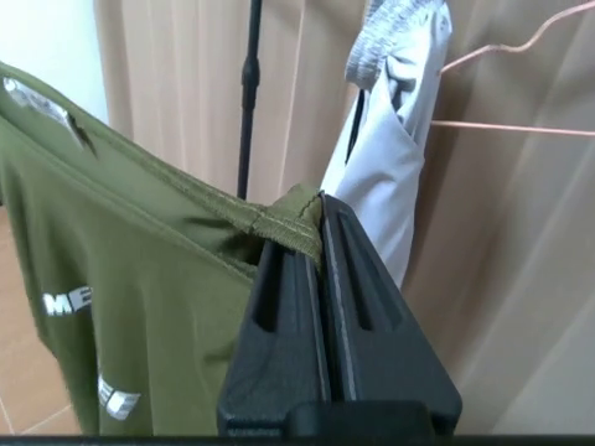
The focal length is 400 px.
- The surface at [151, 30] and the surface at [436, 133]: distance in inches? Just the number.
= 34.1
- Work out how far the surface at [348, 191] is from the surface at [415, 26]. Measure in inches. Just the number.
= 6.9
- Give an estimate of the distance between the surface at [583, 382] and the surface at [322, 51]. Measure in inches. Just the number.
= 32.2
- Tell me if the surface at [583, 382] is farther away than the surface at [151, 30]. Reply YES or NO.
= NO
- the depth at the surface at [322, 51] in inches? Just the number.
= 33.1
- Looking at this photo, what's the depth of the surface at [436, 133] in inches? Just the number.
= 29.1
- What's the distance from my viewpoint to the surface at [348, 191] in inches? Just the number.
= 17.0
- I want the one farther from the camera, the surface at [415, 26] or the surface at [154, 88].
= surface at [154, 88]
